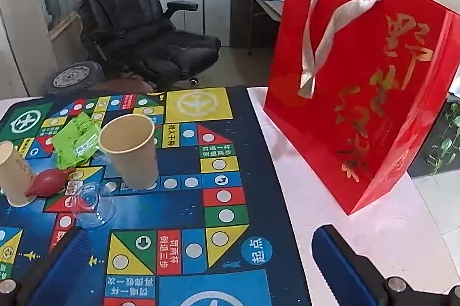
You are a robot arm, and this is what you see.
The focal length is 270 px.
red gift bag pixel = (x=361, y=92)
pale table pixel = (x=361, y=232)
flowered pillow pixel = no flowered pillow in this image
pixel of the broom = not visible
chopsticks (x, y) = not in view
